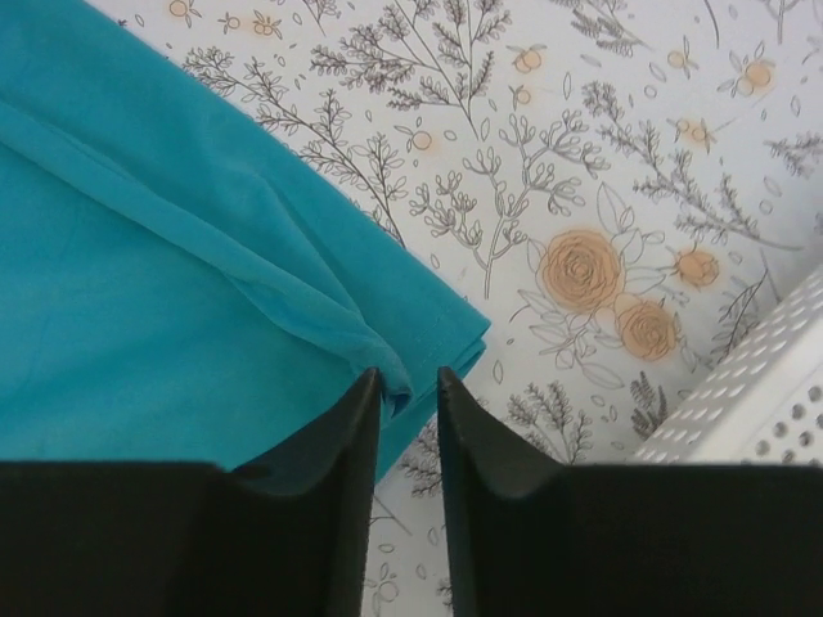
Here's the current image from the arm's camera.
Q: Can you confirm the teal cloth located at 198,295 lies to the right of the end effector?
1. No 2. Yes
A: 1.
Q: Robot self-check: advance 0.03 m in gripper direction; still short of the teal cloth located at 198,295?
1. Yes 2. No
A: 1.
